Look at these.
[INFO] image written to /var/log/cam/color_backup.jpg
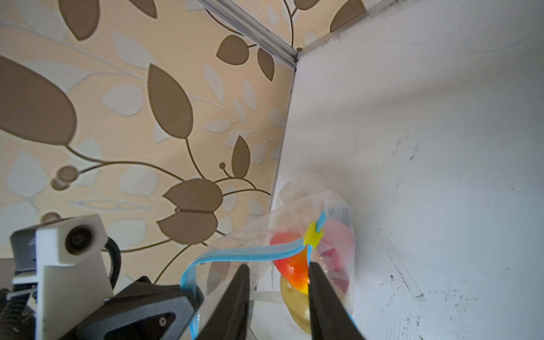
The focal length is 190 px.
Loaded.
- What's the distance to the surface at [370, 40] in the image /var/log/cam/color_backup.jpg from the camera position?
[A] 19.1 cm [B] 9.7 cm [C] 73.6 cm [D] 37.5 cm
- [D]
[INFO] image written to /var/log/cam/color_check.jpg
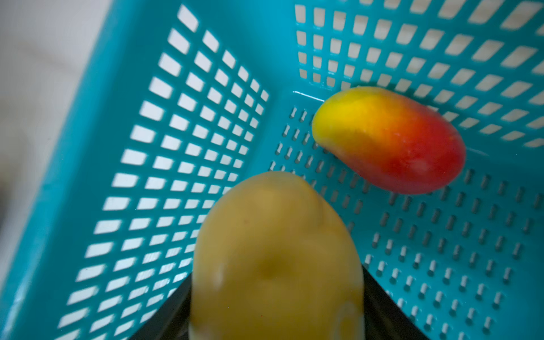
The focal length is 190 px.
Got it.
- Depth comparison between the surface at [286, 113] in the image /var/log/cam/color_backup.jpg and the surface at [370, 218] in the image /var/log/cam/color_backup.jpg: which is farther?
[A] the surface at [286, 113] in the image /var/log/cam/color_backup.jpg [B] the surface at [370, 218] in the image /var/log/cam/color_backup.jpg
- [A]
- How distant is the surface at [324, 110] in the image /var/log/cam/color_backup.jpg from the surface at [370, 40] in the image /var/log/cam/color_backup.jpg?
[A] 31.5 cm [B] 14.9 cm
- [B]
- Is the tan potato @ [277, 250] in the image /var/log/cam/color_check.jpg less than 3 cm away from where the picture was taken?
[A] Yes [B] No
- [B]
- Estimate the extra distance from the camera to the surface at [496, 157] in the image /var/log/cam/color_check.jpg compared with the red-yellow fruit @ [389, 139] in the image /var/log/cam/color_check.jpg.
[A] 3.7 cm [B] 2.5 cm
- [B]
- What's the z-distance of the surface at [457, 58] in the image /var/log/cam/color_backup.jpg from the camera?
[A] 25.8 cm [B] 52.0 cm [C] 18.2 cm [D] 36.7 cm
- [A]
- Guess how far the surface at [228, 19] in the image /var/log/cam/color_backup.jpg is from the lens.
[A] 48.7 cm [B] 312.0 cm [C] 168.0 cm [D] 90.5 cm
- [A]
